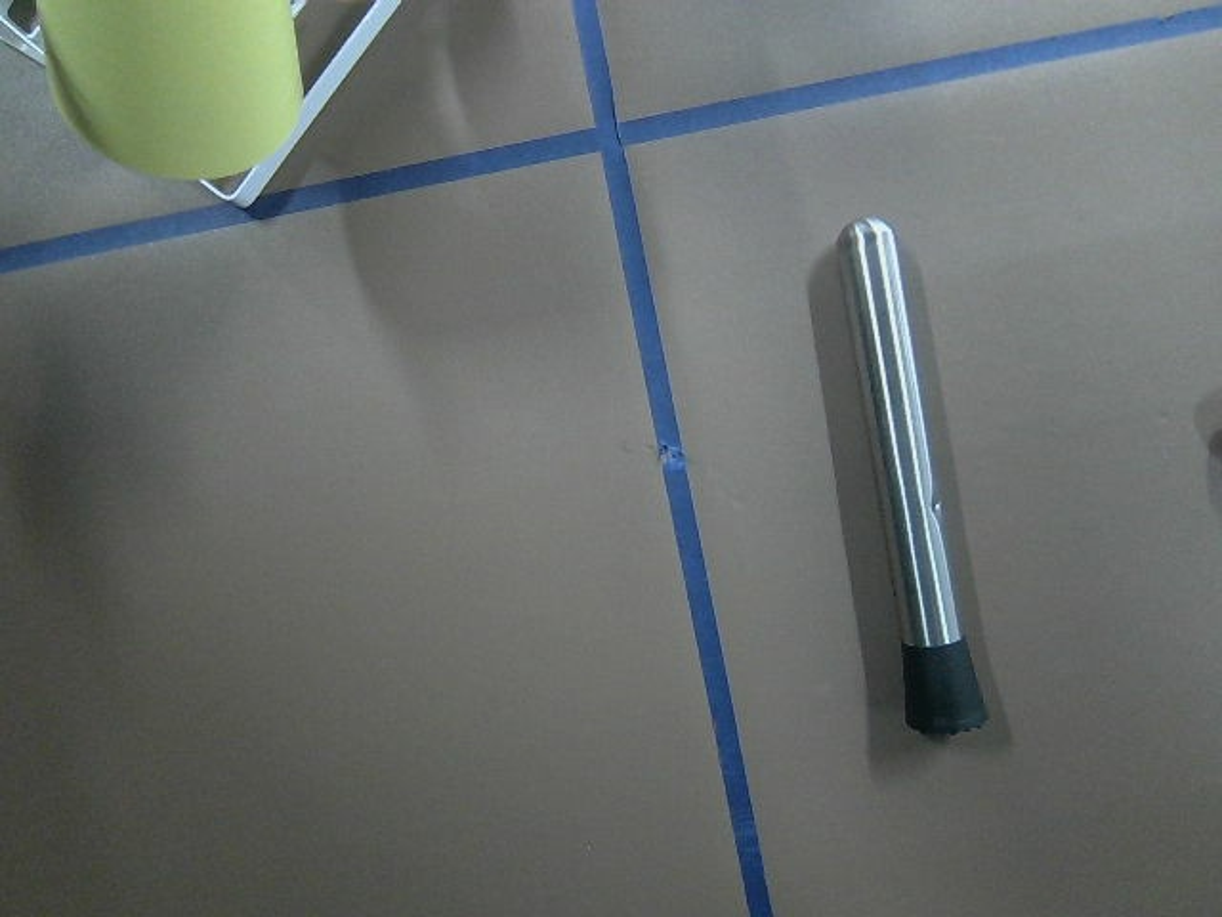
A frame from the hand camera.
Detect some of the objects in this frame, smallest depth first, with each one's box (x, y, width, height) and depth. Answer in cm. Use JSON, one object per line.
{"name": "yellow-green cup", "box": [38, 0, 264, 180], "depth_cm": 24.9}
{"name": "metal muddler", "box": [838, 218, 149, 516], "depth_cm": 35.6}

